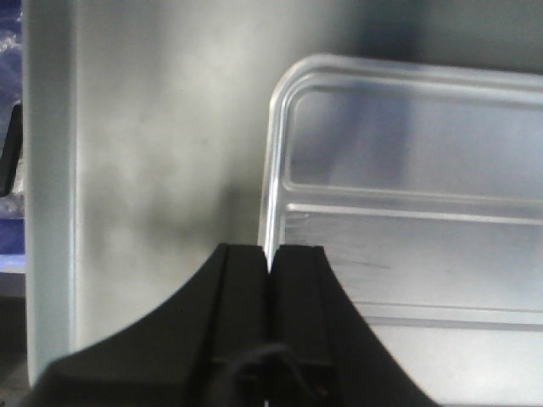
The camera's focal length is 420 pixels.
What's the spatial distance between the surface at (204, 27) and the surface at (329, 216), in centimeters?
8.6

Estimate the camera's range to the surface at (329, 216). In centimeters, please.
16.5

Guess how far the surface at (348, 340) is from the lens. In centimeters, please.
7.6

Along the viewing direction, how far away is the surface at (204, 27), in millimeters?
157

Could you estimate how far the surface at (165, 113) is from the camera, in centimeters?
16.0

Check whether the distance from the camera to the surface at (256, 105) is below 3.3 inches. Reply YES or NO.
NO.

